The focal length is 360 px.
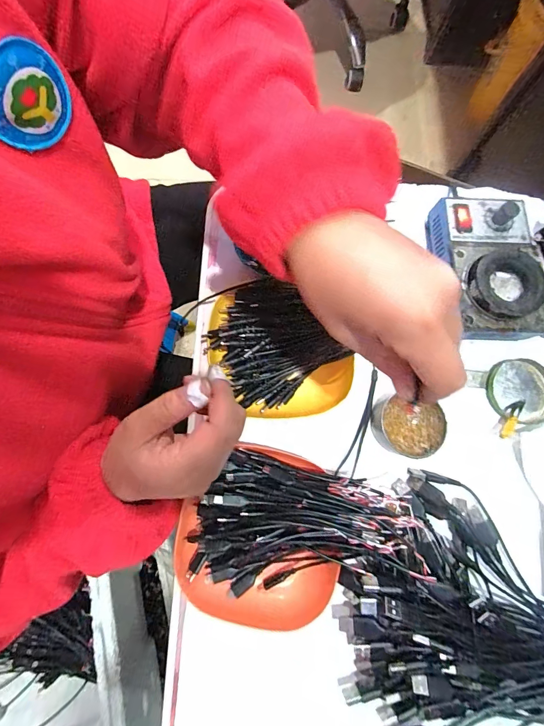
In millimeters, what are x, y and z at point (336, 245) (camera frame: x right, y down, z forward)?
(33, -63, 188)

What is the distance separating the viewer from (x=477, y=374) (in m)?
0.396

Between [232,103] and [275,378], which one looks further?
[275,378]

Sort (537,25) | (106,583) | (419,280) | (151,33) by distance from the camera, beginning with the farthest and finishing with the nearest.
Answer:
(537,25) → (106,583) → (151,33) → (419,280)

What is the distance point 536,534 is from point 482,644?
11.7cm

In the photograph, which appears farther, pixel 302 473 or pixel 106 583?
pixel 106 583

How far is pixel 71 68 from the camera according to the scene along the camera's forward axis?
19.9 centimetres

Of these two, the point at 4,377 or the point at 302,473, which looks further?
the point at 302,473

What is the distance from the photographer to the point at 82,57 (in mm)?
200

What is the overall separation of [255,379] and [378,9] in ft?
4.698

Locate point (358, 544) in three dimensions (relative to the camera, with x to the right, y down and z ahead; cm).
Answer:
(7.0, 14.9, 32.0)

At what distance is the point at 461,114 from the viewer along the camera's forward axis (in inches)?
43.12

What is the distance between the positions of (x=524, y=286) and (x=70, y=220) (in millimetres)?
400

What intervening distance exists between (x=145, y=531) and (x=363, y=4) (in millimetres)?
1563

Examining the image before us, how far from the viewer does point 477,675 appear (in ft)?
1.075

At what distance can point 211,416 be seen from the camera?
23.0cm

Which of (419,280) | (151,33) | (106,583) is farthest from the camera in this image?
(106,583)

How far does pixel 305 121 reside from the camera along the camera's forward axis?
186 mm

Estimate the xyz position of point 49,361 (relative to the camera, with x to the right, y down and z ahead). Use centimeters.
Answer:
(-14.8, -0.2, 23.1)

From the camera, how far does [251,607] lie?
1.057 ft

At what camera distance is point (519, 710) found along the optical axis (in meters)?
0.334

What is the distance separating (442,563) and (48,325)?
14.68 inches

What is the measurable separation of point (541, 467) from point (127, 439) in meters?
0.401
